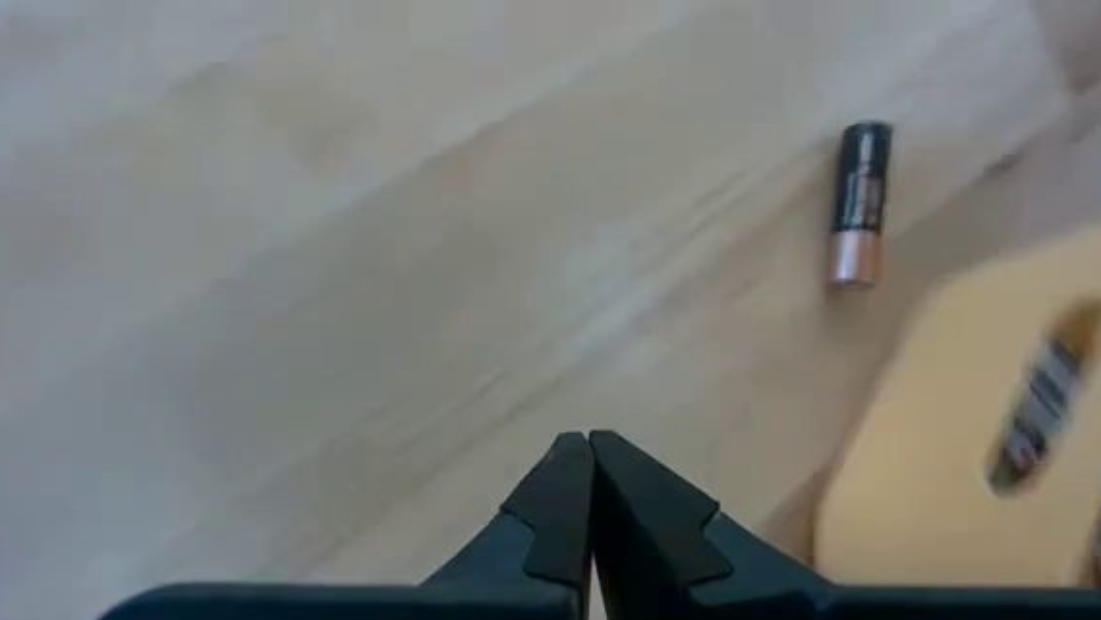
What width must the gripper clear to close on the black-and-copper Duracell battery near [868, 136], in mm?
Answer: 13 millimetres
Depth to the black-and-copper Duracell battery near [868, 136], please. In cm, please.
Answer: 18.6 centimetres
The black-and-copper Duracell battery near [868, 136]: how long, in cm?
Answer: 4.9 centimetres
